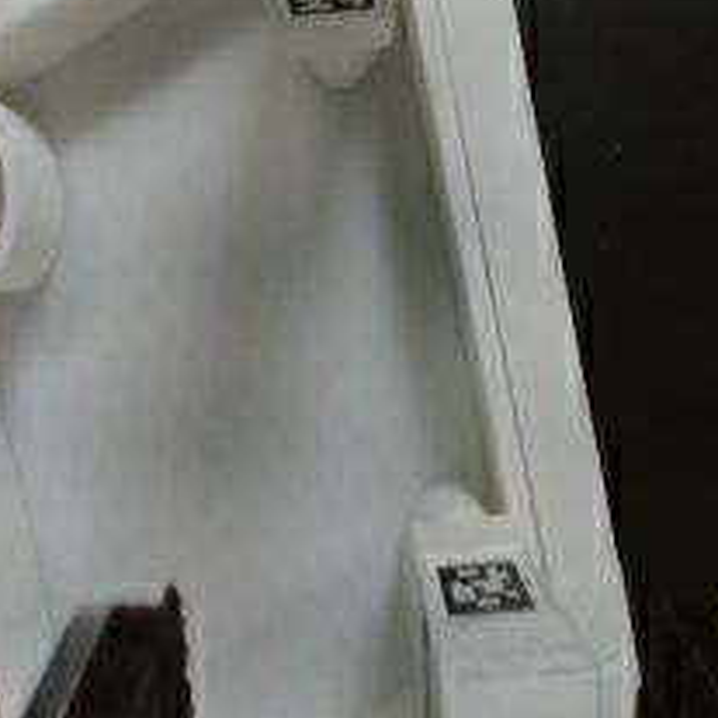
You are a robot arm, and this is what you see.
Input: Which lies at a shorter distance from the camera: the spot at (535, 709) or the spot at (653, 50)?
(A) the spot at (535, 709)
(B) the spot at (653, 50)
Output: A
Input: Which lies at a shorter distance from the camera: the spot at (633, 584) or the spot at (438, 119)?
(A) the spot at (633, 584)
(B) the spot at (438, 119)
Output: B
Input: Which lies at a shorter distance from the camera: the spot at (605, 705) or the spot at (133, 587)?
(A) the spot at (605, 705)
(B) the spot at (133, 587)
Output: A
